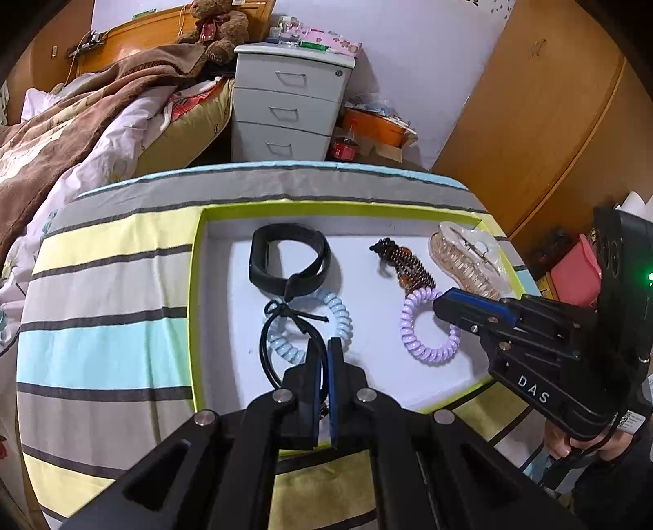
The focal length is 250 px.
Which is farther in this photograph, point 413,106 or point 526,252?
point 413,106

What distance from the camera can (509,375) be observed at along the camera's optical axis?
94mm

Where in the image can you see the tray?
[196, 285]

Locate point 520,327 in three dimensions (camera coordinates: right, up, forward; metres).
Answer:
(0.141, -0.034, 0.135)

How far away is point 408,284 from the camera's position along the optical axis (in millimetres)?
187

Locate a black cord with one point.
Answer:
[286,322]

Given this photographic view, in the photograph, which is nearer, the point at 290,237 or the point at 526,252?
the point at 290,237

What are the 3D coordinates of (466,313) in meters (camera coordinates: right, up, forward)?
(0.094, -0.022, 0.145)

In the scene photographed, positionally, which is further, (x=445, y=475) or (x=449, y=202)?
(x=449, y=202)

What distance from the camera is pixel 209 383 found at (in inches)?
4.58

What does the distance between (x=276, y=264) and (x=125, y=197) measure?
17.8 centimetres

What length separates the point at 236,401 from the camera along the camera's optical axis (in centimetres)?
12.2

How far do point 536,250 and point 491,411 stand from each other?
0.782 metres

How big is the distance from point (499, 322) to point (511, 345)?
0.025 metres

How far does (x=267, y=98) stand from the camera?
0.689 meters

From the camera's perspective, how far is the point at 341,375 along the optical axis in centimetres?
8.8

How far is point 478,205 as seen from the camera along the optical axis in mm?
327

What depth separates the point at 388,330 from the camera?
17.0 centimetres

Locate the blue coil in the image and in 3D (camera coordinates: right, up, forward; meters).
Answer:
[323,322], at (0.000, -0.027, 0.158)

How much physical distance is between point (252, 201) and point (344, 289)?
11.5 centimetres
